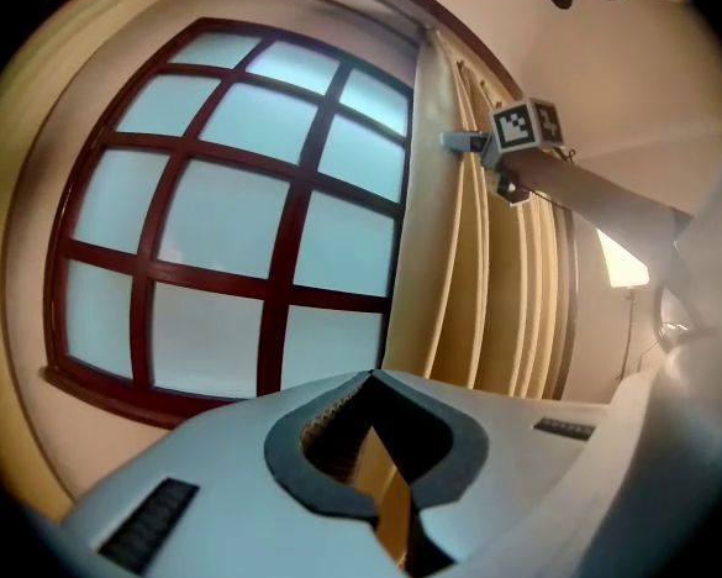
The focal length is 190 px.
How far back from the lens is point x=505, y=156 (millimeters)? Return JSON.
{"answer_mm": 181}
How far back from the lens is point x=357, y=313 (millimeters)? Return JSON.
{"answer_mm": 443}
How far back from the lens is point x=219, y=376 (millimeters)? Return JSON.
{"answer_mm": 315}
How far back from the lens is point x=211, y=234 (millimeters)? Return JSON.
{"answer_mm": 298}
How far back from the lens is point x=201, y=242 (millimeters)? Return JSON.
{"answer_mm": 291}
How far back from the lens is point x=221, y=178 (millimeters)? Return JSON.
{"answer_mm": 293}
